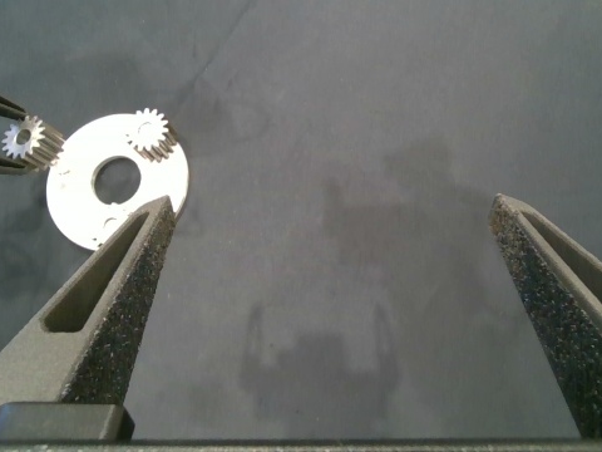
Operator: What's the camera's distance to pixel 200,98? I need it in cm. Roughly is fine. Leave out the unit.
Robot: 41
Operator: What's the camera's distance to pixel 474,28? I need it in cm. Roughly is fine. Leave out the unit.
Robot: 42
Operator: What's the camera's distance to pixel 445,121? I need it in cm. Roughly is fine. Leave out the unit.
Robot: 39
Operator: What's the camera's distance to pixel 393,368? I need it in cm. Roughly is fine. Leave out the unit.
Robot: 34
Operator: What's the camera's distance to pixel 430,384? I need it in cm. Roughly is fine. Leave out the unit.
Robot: 34
